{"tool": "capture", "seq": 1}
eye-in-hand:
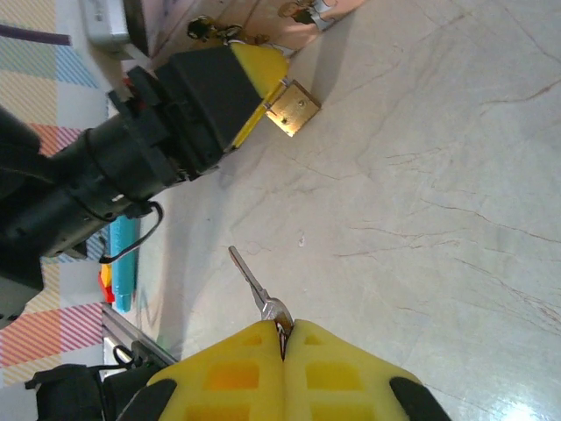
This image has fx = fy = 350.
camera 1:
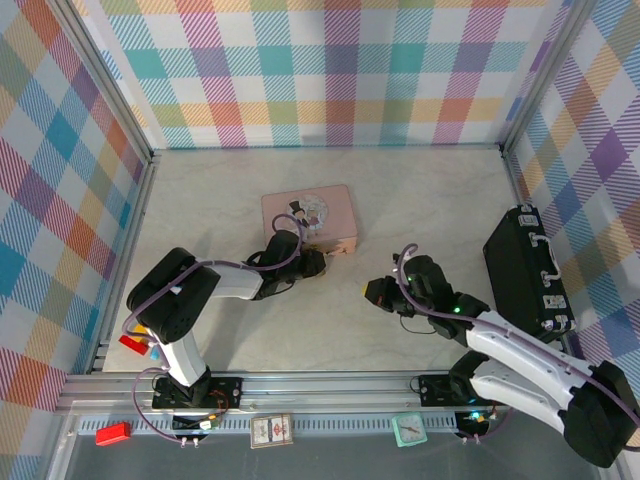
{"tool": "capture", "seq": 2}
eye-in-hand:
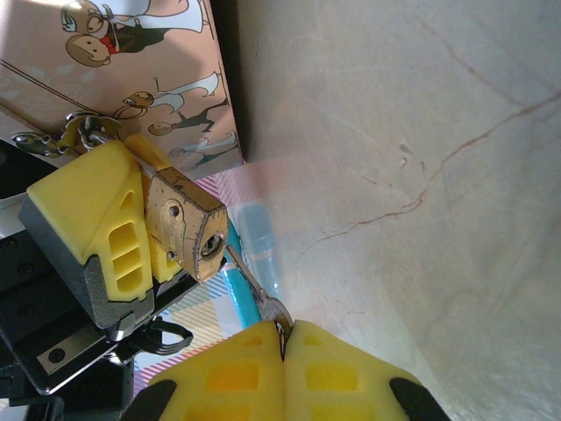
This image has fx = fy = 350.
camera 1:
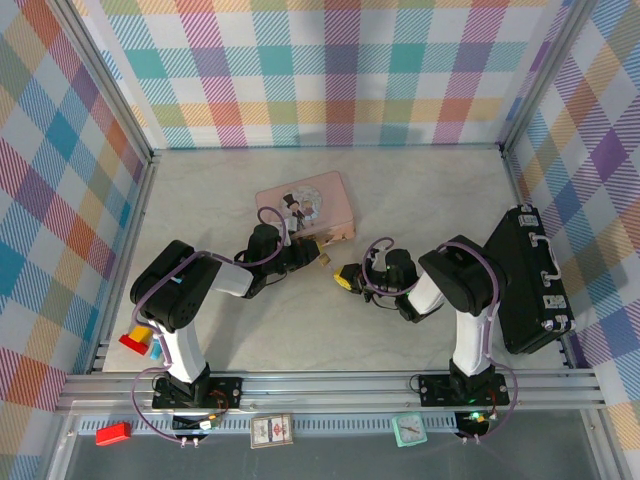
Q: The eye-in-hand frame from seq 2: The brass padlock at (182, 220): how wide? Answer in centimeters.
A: approx. 3.0 cm
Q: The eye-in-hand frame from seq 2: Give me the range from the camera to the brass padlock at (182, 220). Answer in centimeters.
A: approx. 10.3 cm
